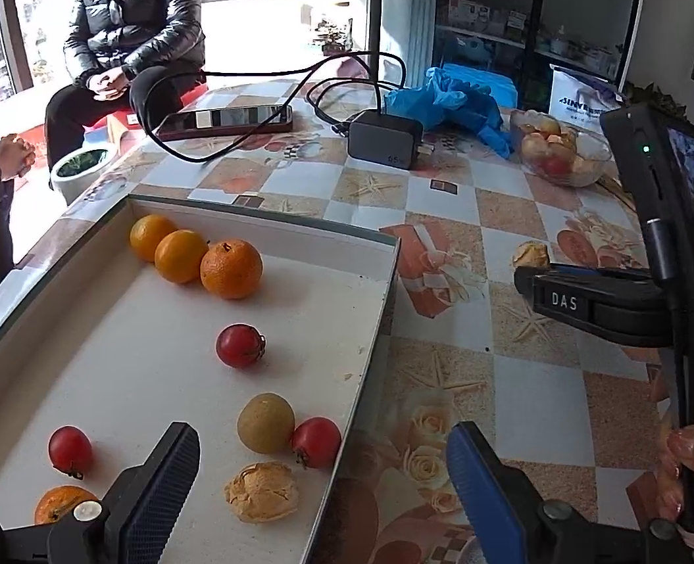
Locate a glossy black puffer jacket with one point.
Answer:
(135,6)

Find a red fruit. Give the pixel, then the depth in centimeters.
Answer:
(239, 346), 19.4 centimeters

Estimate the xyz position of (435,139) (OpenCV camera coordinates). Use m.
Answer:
(0.104, -0.168, 0.446)

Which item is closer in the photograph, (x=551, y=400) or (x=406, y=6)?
(x=551, y=400)

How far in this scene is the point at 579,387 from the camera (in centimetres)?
21.2

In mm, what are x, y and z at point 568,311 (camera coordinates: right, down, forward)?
(98, 11, 160)

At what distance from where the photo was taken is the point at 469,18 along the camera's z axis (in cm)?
148.7

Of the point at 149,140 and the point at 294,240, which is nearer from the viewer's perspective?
the point at 294,240

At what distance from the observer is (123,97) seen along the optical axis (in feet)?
3.651

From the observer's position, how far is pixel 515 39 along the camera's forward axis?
1.489 m

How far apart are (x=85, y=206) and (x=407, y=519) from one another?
14.26 inches

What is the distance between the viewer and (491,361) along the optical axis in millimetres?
224

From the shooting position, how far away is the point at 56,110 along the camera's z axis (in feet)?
3.319

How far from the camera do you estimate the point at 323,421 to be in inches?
6.54

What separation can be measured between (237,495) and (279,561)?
35 millimetres

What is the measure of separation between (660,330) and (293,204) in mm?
273

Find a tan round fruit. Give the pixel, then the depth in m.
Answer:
[266,424], 0.163 m

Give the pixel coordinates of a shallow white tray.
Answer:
(173, 374)

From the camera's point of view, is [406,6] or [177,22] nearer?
[177,22]

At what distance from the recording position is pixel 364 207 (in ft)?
1.073

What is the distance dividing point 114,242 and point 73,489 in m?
0.191
